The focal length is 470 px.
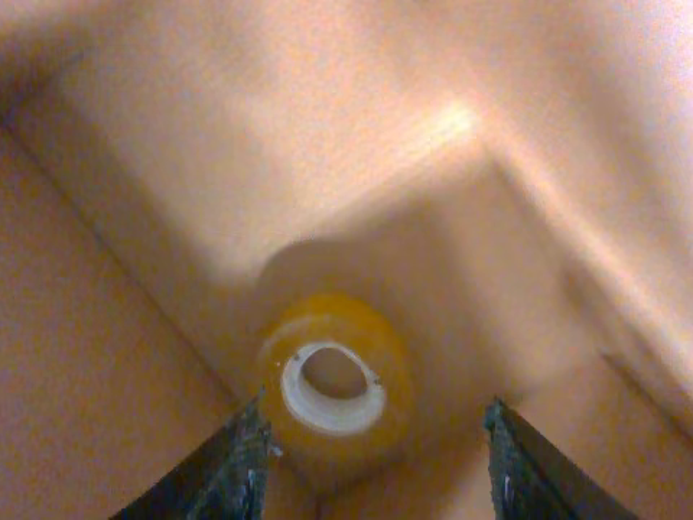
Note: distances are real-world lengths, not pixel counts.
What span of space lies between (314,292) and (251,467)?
8.8cm

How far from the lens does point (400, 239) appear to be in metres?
0.160

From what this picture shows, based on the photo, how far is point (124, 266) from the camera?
0.172m

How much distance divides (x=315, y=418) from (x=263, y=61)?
4.85 inches

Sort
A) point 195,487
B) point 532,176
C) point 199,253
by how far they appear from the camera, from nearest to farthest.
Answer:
point 195,487 < point 532,176 < point 199,253

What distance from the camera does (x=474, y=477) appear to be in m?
0.163

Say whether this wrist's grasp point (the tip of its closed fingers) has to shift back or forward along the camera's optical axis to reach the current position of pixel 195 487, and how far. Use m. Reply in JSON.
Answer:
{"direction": "back", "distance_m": 0.031}

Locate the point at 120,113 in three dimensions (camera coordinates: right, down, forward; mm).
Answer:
(-73, -47, 156)

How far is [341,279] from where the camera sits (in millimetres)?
166

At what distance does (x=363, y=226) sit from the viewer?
0.525 feet

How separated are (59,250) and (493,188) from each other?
140mm

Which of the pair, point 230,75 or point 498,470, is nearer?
point 498,470

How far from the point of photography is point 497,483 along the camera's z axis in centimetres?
8.5

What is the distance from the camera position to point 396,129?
0.150 meters

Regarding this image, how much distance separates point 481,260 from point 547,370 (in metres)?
0.052

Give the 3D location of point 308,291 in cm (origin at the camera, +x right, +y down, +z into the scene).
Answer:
(-1.3, 1.1, 16.9)

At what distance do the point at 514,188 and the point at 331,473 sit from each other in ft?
0.433

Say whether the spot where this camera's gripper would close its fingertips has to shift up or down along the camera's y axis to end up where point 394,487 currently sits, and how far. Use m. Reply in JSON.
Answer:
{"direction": "down", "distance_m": 0.053}

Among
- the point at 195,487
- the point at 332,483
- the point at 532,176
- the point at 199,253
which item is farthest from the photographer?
the point at 332,483

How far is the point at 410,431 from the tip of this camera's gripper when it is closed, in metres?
0.094

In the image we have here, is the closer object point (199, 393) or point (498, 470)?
point (498, 470)

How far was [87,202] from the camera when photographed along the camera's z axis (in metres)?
0.166

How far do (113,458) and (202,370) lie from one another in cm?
5.2

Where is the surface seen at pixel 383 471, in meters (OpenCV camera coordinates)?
(0.015, 0.086, 0.189)

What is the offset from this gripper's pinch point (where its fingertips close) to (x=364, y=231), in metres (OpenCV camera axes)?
(0.000, -0.044, 0.066)

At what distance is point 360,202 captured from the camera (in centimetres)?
15.8

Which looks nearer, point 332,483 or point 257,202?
point 257,202
